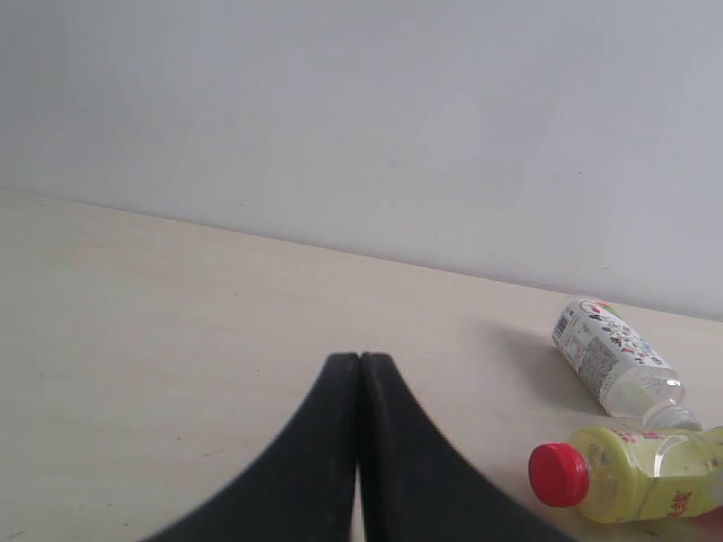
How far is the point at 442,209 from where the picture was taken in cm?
70.6

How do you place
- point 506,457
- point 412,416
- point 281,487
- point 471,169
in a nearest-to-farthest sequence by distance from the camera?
point 281,487, point 412,416, point 506,457, point 471,169

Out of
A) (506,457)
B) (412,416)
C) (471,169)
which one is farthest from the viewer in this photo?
(471,169)

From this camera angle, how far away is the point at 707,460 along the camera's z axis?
1.184 feet

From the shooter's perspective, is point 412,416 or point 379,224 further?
point 379,224

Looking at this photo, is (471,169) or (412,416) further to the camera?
(471,169)

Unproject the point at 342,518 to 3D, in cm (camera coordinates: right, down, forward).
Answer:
(-0.2, 3.0, 6.3)

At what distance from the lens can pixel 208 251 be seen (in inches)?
24.50

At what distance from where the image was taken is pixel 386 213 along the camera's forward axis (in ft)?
2.310

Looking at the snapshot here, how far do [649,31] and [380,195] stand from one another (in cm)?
34.9

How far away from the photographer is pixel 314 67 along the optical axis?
61.5 cm

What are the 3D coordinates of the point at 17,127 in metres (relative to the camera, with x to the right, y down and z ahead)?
(-0.381, -0.133, 0.627)

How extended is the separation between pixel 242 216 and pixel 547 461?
45.7cm

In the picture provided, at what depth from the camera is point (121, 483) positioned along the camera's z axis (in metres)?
0.330

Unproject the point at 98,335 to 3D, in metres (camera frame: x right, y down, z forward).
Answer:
(-0.207, 0.072, 0.447)

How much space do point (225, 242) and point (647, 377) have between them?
45.5cm

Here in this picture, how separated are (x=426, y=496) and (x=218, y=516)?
24mm

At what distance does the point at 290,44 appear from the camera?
23.74 inches

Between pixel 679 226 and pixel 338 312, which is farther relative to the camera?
pixel 679 226

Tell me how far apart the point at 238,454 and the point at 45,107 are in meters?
0.466

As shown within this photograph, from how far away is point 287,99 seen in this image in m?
0.630

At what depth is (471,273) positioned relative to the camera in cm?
75.3

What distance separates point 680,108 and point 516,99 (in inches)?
7.82
